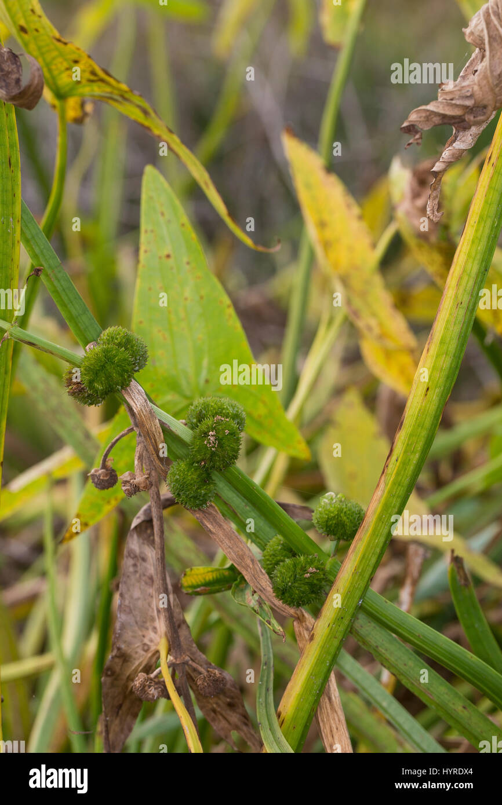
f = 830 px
Give me the range from the camera to the dry papery leaf at [146, 651]. [millimeters] Leave out the unit.
Answer: 205
What is the longest measurement of the green seed capsule at [214, 410], in millimeters? Leave out the unit.
Answer: 13
